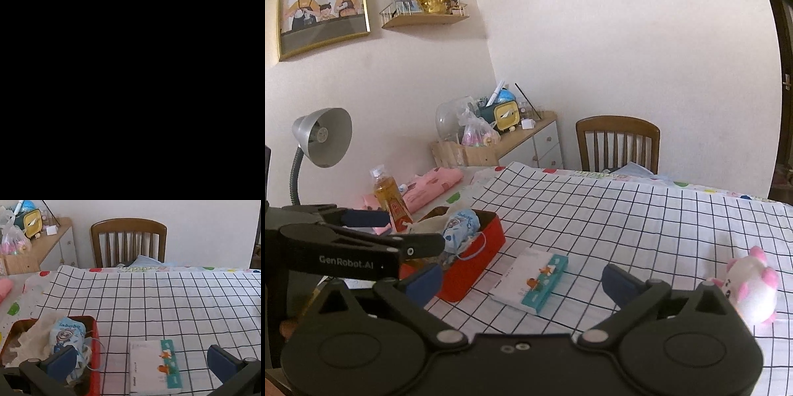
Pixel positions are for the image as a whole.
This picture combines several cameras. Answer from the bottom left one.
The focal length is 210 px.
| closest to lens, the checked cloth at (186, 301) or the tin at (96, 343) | tin |
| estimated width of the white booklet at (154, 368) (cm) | 8.5 |
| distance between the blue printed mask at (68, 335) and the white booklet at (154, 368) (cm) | 15.5 |
